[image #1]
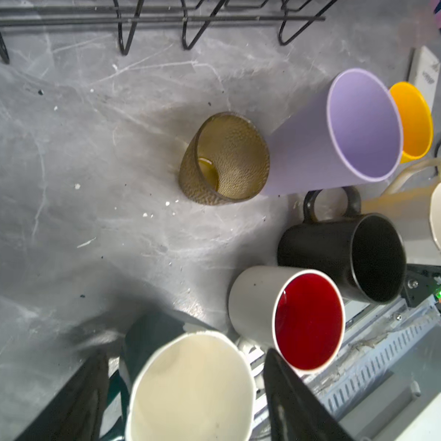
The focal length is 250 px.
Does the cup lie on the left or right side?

right

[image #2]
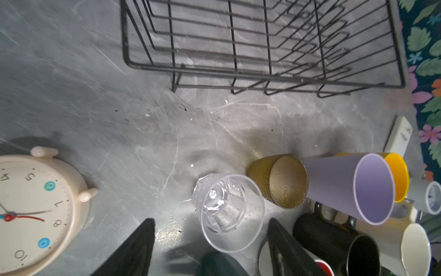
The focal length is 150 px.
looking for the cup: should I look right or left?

right

